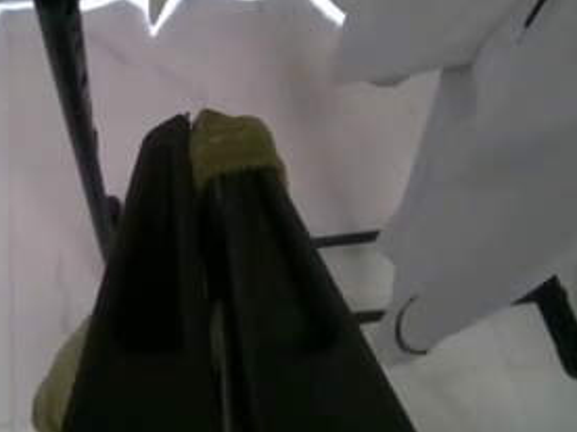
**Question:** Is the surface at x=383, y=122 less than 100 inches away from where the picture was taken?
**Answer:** Yes

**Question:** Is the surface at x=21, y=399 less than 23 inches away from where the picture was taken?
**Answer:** No

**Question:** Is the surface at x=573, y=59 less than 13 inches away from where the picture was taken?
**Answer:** No

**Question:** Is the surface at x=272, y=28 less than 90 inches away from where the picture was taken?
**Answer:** Yes

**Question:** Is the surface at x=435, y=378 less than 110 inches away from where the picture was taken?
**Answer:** Yes

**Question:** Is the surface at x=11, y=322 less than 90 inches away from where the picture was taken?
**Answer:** Yes

